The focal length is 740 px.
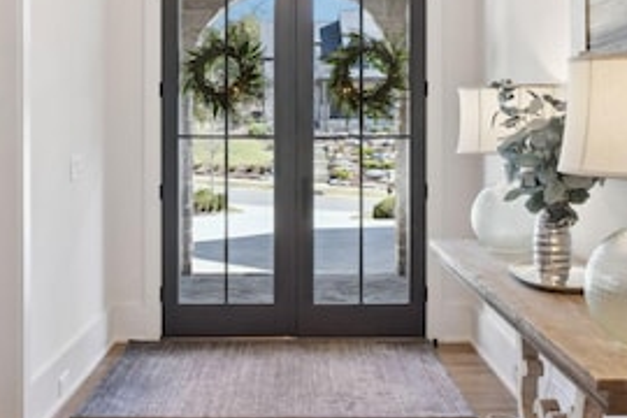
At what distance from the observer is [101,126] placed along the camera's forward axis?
388 cm

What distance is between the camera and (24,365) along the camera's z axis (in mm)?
2834

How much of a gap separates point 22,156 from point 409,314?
2389 millimetres

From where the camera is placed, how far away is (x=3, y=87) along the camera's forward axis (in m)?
2.68

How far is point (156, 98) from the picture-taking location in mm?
4085

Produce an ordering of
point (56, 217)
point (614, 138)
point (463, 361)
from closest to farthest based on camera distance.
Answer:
point (614, 138) < point (56, 217) < point (463, 361)

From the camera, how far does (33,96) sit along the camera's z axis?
9.28 ft

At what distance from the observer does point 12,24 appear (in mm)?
2664

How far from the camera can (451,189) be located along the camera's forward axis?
416 centimetres

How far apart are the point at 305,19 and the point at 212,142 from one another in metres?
0.87

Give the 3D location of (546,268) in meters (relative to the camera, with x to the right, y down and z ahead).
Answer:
(0.66, 0.16, 2.16)

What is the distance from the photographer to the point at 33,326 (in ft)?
9.71

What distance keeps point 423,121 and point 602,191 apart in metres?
1.84

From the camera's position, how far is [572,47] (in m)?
2.62

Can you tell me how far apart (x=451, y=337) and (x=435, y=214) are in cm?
69

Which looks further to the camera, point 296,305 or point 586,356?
point 296,305

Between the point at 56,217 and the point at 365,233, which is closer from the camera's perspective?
the point at 56,217

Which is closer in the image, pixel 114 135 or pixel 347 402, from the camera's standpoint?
pixel 347 402

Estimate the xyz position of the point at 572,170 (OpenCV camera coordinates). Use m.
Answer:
(0.55, -0.09, 1.61)

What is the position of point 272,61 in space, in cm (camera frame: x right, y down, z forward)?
(-23, -83, 409)

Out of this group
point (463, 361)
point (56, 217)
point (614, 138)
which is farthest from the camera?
point (463, 361)

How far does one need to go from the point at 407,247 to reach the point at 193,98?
1.47 metres

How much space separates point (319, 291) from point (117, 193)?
1259 mm
